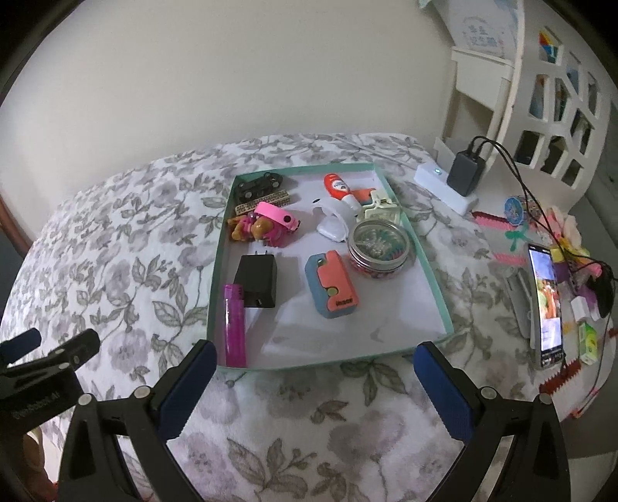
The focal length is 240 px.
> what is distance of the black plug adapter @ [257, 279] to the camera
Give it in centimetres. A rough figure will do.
23 cm
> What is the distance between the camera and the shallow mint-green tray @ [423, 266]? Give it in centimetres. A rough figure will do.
24 cm
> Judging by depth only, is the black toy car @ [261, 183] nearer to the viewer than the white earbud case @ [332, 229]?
no
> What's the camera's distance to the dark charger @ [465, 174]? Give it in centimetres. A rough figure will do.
28 cm
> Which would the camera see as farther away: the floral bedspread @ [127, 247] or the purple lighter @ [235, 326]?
the floral bedspread
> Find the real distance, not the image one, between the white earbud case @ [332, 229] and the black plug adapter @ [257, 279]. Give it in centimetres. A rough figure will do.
11 cm
